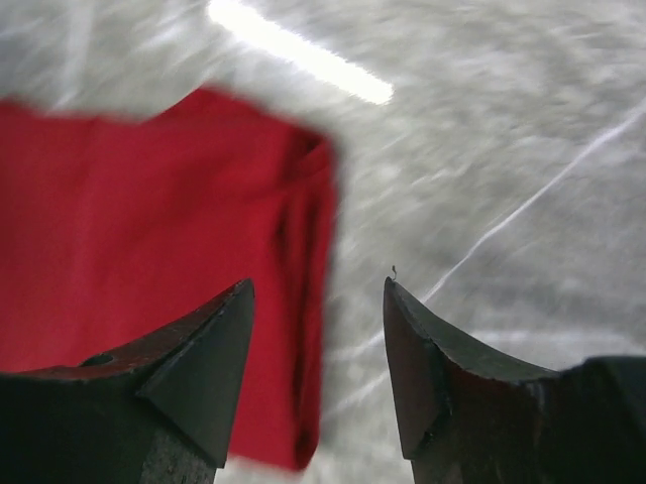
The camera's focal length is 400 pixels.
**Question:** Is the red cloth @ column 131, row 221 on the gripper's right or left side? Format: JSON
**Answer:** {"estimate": "left"}

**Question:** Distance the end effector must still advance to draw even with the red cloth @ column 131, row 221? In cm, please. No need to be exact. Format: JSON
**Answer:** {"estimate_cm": 6}

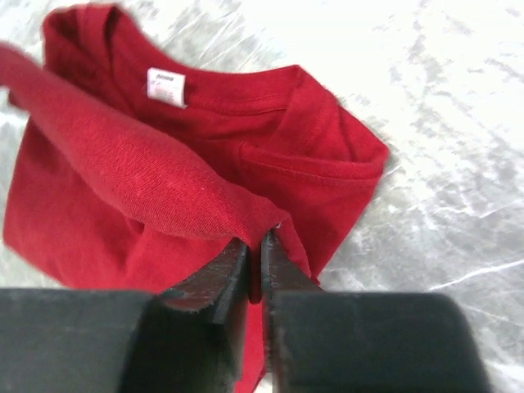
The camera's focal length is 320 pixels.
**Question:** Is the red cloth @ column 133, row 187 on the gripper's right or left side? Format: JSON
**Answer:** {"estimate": "left"}

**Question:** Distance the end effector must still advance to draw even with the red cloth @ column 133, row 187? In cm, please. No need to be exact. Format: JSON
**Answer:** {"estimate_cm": 1}

